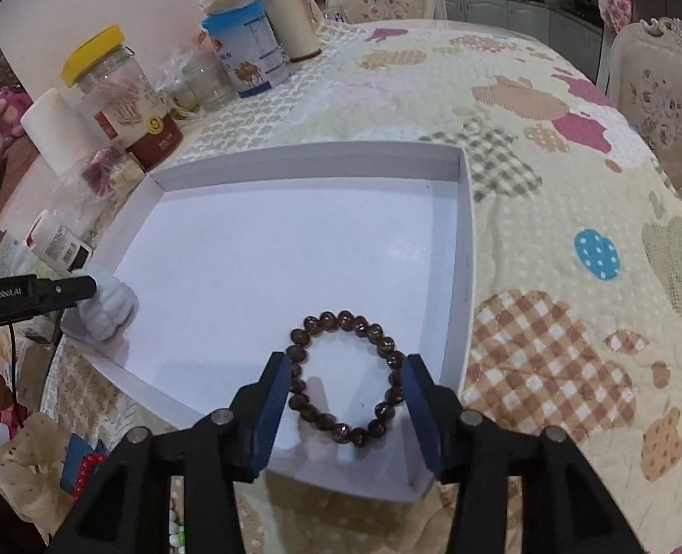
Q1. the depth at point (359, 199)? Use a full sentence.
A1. In camera coordinates, point (359, 199) has a depth of 21.3 cm.

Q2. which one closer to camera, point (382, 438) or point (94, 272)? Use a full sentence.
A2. Measured from the camera, the closer of point (382, 438) and point (94, 272) is point (382, 438).

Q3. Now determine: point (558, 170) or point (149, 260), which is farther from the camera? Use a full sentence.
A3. Of point (558, 170) and point (149, 260), the more distant from the viewpoint is point (149, 260).

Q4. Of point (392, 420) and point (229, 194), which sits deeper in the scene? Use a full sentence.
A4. Of point (392, 420) and point (229, 194), the camera is farther from point (229, 194).

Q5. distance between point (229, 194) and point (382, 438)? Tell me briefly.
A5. Straight-line distance, point (229, 194) to point (382, 438): 24.0 cm.

